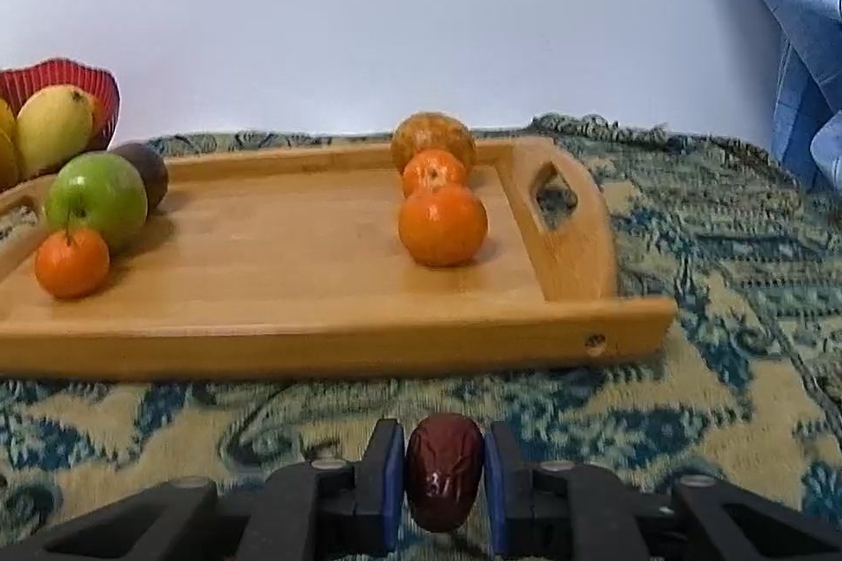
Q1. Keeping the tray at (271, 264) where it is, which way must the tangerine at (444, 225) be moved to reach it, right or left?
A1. Left

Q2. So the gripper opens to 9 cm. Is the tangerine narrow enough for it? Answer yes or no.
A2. Yes

